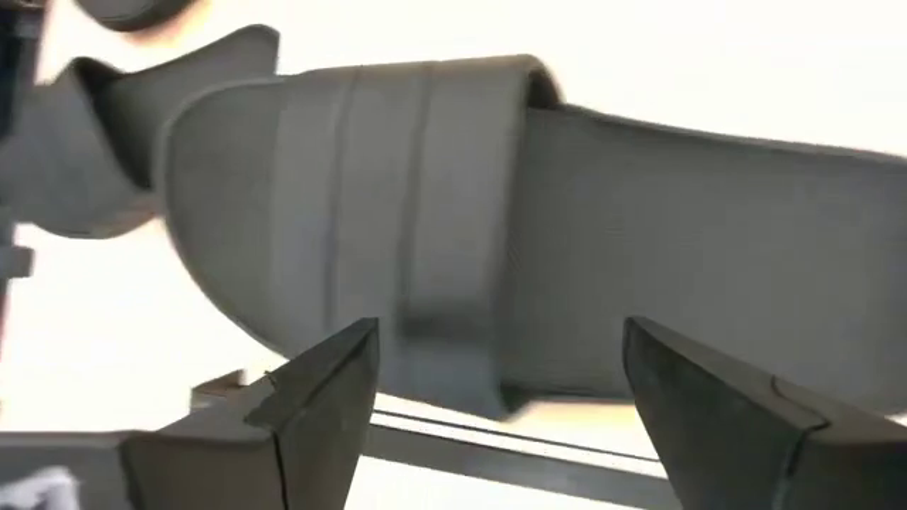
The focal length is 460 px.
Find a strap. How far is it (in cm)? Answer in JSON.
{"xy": [67, 189], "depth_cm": 30.9}
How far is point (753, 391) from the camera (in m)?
0.07
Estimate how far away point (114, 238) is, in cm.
36.5
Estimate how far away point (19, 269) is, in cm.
37.4
